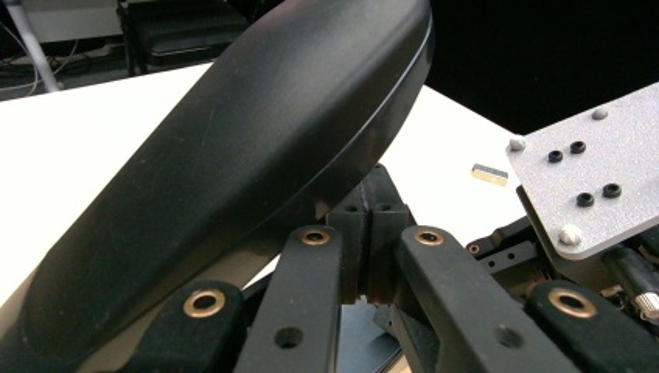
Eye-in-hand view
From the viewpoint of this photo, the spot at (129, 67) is 45.4 in away.
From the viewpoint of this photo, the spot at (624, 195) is 4.1 in away.
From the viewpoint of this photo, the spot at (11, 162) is 11.4 in away.
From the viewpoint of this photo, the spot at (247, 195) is 2.9 in away.
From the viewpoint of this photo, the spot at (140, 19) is 41.0 in away.
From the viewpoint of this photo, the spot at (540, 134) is 5.2 in away.
